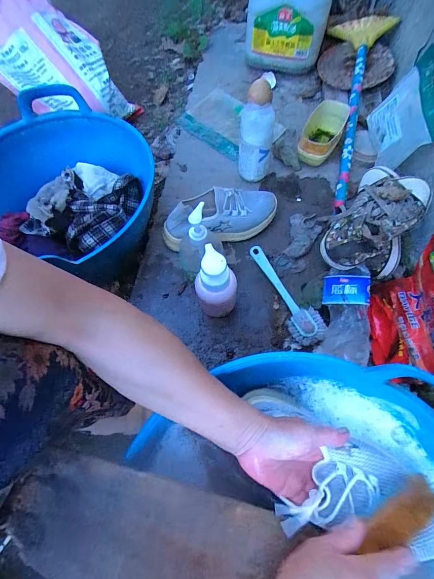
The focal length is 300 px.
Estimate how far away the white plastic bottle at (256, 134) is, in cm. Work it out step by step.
Edge pixels: (263, 73), (258, 182)
Physical size across the line of sight ~ 20.8 cm
Size in pixels = sqrt((263 - 258)**2 + (182 - 73)**2) = 109 px
Distance from the camera = focal length * physical size / size in pixels = 300 * 20.8 / 109 = 57.2 cm
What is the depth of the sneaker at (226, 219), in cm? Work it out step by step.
Edge pixels: (163, 225), (277, 206)
Physical size across the line of sight ~ 22.5 cm
Size in pixels = sqrt((277 - 163)**2 + (225 - 206)**2) = 116 px
Distance from the camera = focal length * physical size / size in pixels = 300 * 22.5 / 116 = 58.2 cm
